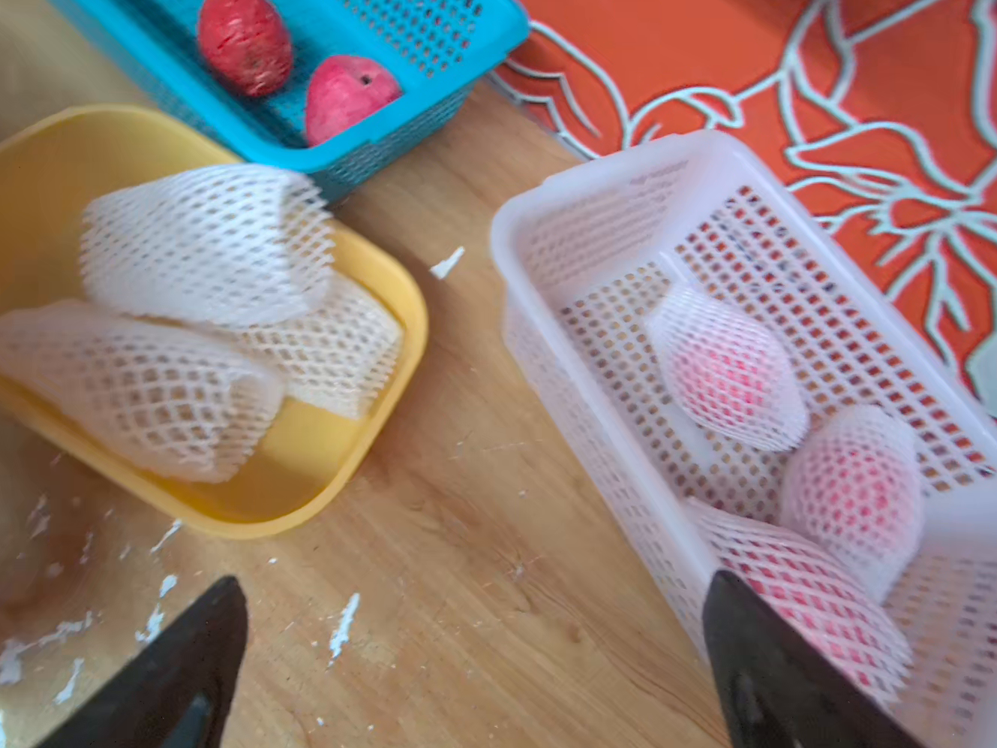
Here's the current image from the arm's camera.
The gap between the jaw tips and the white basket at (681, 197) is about 40 centimetres.
